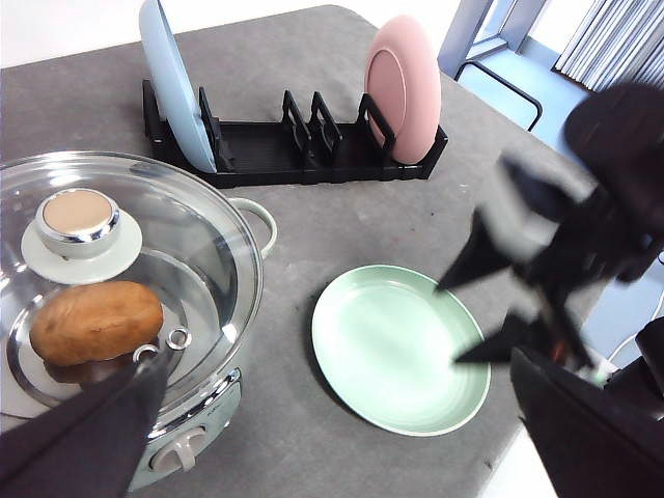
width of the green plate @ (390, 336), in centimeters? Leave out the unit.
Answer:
20.3
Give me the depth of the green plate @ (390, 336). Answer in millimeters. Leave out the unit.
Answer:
534
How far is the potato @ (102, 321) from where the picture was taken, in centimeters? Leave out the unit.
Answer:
35.7
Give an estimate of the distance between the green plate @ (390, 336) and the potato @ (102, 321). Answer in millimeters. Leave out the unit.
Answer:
297
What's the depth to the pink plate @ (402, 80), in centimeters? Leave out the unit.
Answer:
62.1
